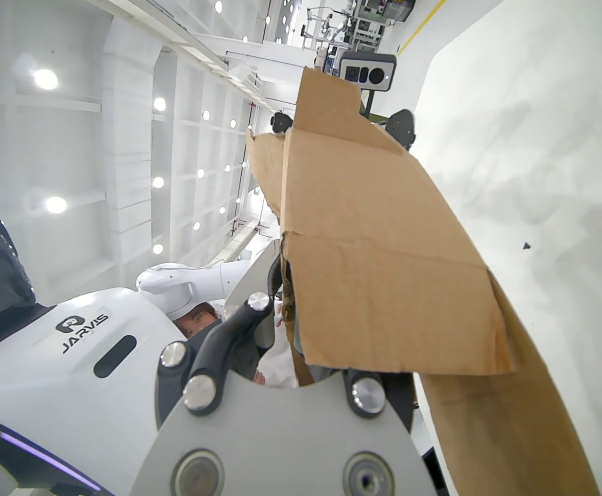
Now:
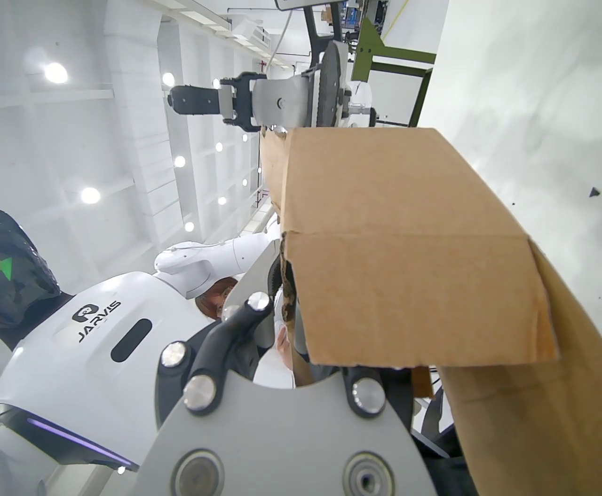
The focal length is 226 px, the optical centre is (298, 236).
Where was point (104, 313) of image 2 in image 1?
[91, 326]
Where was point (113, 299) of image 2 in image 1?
[100, 313]
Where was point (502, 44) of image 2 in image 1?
[462, 127]
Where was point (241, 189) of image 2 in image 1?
[218, 216]
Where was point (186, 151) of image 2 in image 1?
[166, 173]
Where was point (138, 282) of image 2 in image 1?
[121, 298]
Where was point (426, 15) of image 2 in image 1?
[401, 85]
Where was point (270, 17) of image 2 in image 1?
[264, 65]
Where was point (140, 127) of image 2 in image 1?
[123, 144]
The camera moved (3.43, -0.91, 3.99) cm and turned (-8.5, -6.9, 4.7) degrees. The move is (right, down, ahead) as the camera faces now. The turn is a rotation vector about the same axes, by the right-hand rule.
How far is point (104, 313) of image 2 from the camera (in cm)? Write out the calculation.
Same point in image 1: (91, 326)
Lens distortion: too large to triangulate
Estimated depth ≈ 30.3 cm
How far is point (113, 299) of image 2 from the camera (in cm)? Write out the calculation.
Same point in image 1: (100, 313)
Lens distortion: too large to triangulate
Estimated depth ≈ 32.7 cm
